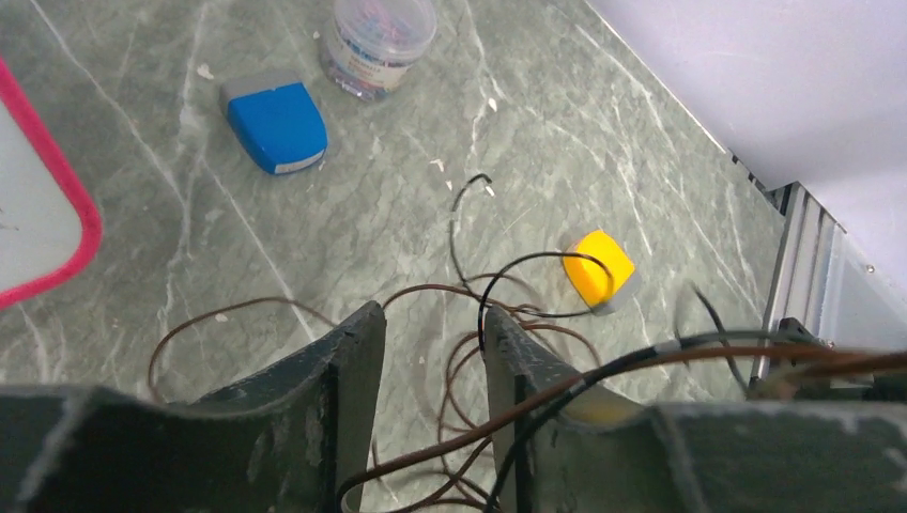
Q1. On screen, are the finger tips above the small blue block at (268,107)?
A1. No.

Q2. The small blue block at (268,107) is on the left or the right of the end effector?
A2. Left.

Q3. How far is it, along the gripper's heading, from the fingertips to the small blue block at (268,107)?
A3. 0.138m.

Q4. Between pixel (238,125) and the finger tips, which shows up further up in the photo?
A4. Pixel (238,125).

